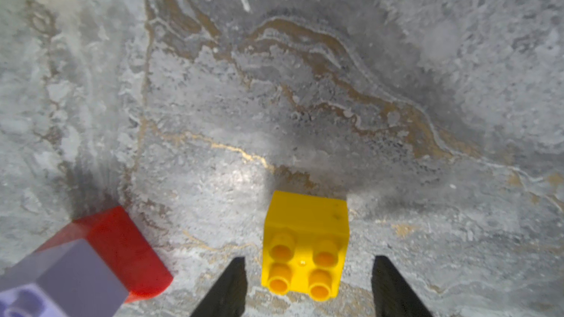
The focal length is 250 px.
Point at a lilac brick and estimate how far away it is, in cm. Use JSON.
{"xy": [57, 296], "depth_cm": 9.0}
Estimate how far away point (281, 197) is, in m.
0.11
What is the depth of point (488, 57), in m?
0.09
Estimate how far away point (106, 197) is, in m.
0.12
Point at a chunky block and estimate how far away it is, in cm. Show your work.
Position in the image: (306, 232)
Opposite edges: (263, 241), (345, 253)
Apparent span = sqrt((345 - 263)^2 + (253 - 241)^2) = 83 px
Actual span: about 3.1 cm
Distance from the camera = focal length * actual span / apparent span = 250 * 3.1 / 83 = 9.3 cm
